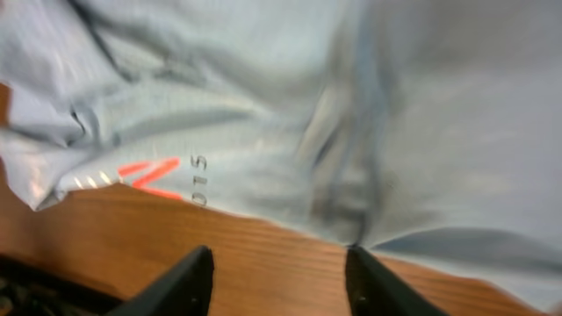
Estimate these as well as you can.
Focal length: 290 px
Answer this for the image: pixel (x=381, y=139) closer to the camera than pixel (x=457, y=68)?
No

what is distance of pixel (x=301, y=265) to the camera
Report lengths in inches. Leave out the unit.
9.6

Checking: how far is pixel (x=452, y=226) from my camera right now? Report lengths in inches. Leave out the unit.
7.2

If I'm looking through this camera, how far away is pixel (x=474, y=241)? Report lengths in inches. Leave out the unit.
7.1

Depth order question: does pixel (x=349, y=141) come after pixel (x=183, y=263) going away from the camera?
Yes

